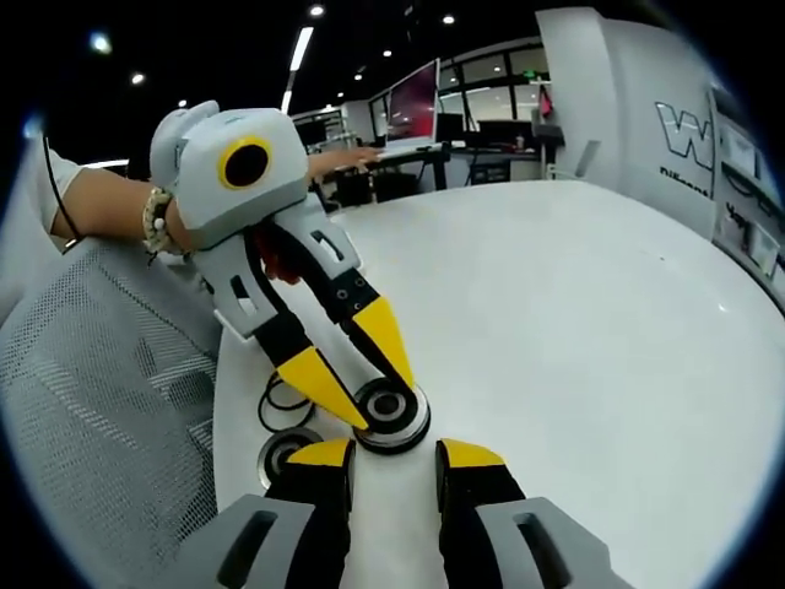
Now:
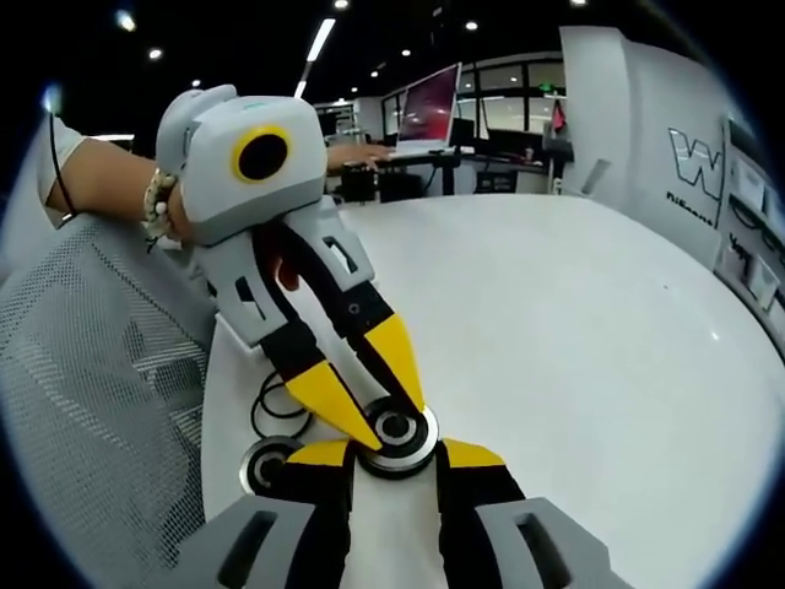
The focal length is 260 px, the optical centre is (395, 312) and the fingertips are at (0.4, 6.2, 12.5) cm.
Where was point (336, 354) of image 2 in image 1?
[329, 340]
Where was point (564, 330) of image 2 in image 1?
[559, 309]
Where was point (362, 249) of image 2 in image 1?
[347, 239]
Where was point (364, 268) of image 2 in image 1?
[350, 256]
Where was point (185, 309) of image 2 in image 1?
[193, 321]
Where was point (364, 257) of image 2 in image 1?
[350, 246]
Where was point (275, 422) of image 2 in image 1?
[281, 415]
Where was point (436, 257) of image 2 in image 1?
[429, 249]
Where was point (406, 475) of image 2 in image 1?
[398, 450]
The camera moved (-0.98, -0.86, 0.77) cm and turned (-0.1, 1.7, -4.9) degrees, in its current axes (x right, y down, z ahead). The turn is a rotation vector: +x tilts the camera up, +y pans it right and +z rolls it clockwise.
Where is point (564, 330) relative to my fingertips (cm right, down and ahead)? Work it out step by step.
Match in image 1: (559, 309)
Lens distortion: too large to triangulate
Depth: about 18.9 cm
Right of the camera: about 14.5 cm
Down from the camera: about 1.6 cm
Offset = (right, down, depth) - fingertips = (14.5, 1.6, 18.9) - (0.4, 6.2, 12.5) = (14.1, -4.6, 6.4) cm
Is that point where the fingertips would close? no
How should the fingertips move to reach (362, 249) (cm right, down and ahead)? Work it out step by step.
Match in image 1: (347, 239)
Lens distortion: small
Corrected for the turn = (347, 239) rotated by (0.1, -1.7, 4.9) degrees = (345, 234)
Disparity in x = 345 - 362 = -17 px
Pixels from centre = 345 - 395 = -50 px
Depth = (focal length * move right - pixels from centre * move ahead) / disparity = (260 * (-0.98) - (-50) * 0.77) / (-17) = (-254.8 - (-38.5)) / (-17) = -216.3 / (-17) = 12.7 cm
Right of the camera = (x - centre x) * depth / focal length = (362 - 395) * 12.7 / 260 = -1.6 cm
Down from the camera = (y - centre y) * depth / focal length = (249 - 312) * 12.7 / 260 = -3.1 cm
Offset = (right, down, depth) - fingertips = (-1.6, -3.1, 12.7) - (0.4, 6.2, 12.5) = (-2.0, -9.3, 0.2) cm
Is that point where the fingertips would close? no
